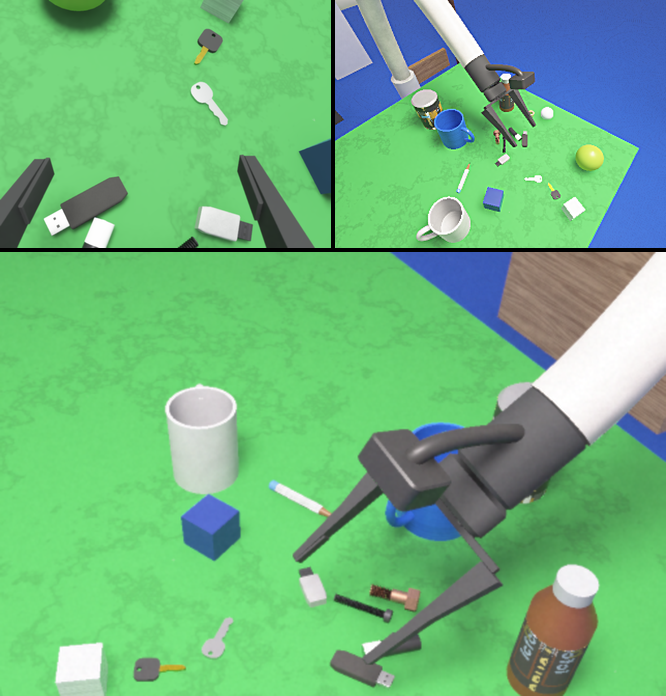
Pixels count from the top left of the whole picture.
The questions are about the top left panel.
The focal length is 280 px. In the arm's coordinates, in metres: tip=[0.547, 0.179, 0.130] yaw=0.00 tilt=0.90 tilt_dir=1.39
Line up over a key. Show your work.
Key: pixel (206, 99)
Going straight down, the gripper lands at: (131, 182)
Offset right in the image ≈ 0.062 m
Offset up in the image ≈ 0.070 m
Image right, in the arm's axes = (cos(yaw), sin(yaw)) = (cos(0.00), sin(0.00)) = (1.000, 0.000)
Image up, in the arm's axes = (-sin(yaw), cos(yaw)) = (0.000, 1.000)
Move = offset right × image right + offset up × image up = 0.062 × (1.000, 0.000) + 0.070 × (0.000, 1.000) = (0.062, 0.070) m
Goal = tip + move = (0.547, 0.179) + (0.062, 0.070) = (0.609, 0.249) m
Distance to move = √(0.062² + 0.070²) = 0.094 m
Lined up already (within 0.02 m)? 0.094 ≥ 0.02, so no
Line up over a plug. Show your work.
Plug: pixel (86, 205)
Going straight down, the gripper lands at: (131, 182)
Offset right in the image ≈ -0.029 m
Offset up in the image ≈ -0.016 m
Image right, in the arm's axes = (cos(yaw), sin(yaw)) = (cos(0.00), sin(0.00)) = (1.000, 0.000)
Image up, in the arm's axes = (-sin(yaw), cos(yaw)) = (0.000, 1.000)
Move = offset right × image right + offset up × image up = -0.029 × (1.000, 0.000) + (-0.016) × (0.000, 1.000) = (-0.029, -0.016) m
Goal = tip + move = (0.547, 0.179) + (-0.029, -0.016) = (0.518, 0.163) m
Distance to move = √((-0.029)² + (-0.016)²) = 0.033 m
Lined up already (within 0.02 m)? 0.033 ≥ 0.02, so no
